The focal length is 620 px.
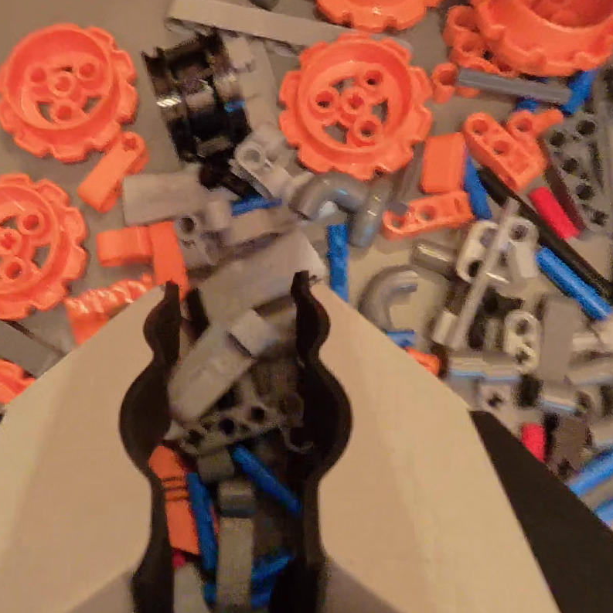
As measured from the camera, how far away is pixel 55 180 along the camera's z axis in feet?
0.576

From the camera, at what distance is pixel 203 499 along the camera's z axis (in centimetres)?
14.8

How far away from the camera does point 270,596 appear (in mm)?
152

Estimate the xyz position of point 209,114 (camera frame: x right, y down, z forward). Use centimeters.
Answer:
(-2.6, -4.7, 15.9)

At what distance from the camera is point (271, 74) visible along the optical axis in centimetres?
18.3

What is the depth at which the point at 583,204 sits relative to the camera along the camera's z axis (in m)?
0.173

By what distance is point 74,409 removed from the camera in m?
0.089

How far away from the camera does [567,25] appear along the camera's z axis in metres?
0.179

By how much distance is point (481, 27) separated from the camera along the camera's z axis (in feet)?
0.575

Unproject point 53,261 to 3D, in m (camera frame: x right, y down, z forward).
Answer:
(-0.068, -0.011, 0.158)

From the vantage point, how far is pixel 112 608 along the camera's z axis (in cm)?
6.4
